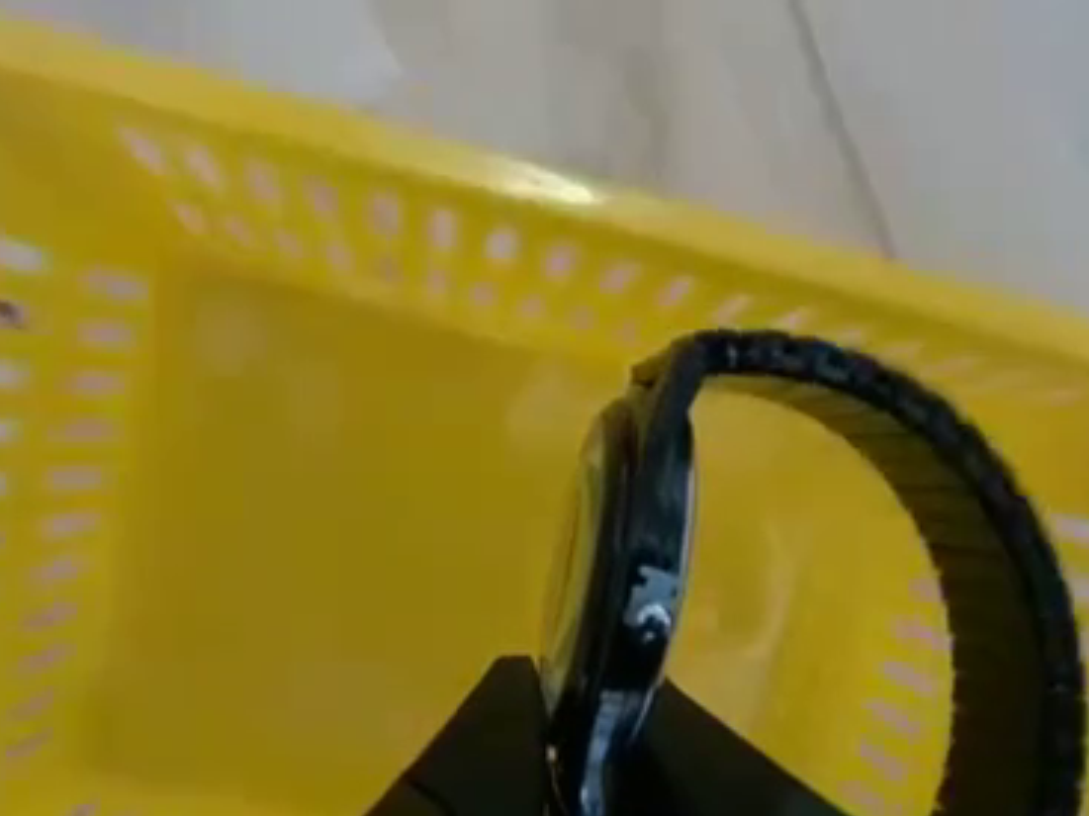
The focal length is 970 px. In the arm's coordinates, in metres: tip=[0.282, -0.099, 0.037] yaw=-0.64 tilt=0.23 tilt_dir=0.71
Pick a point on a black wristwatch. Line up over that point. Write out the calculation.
Black wristwatch: at (1019, 627)
Going straight down, the gripper lands at: (532, 609)
Gap right in the picture ≈ 0.040 m
Gap up in the picture ≈ 0.012 m
Picture right, in the arm's axes = (cos(yaw), sin(yaw)) = (cos(-0.64), sin(-0.64)) = (0.802, -0.597)
Picture up, in the arm's axes = (-sin(yaw), cos(yaw)) = (0.597, 0.802)
Move = gap right * picture right + gap up * picture up = 0.040 * (0.802, -0.597) + 0.012 * (0.597, 0.802) = (0.039, -0.014) m
Goal = tip + move = (0.282, -0.099) + (0.039, -0.014) = (0.321, -0.113) m
Distance to move = sqrt(0.039^2 + (-0.014)^2) = 0.041 m
Lined up before moving (within 0.02 m)? 0.041 >= 0.02, so no
